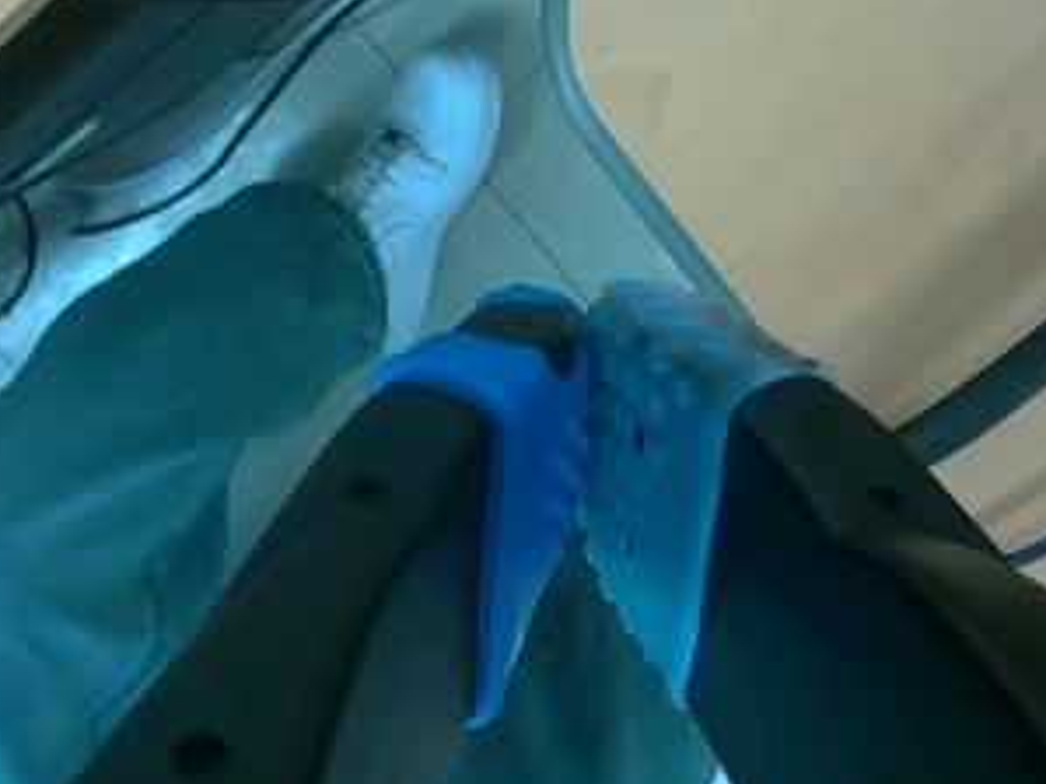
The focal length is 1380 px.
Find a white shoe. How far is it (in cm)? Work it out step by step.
Pixel: (421, 162)
Edge pixels: (347, 169), (454, 213)
Size in the image = sqrt((454 - 347)^2 + (213 - 169)^2) = 116 px
Real size: about 9.3 cm
Depth = focal length * real size / size in the image = 1380 * 9.3 / 116 = 110.6 cm
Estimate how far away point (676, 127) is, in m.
0.395
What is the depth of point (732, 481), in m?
0.103
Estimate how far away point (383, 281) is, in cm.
108.4
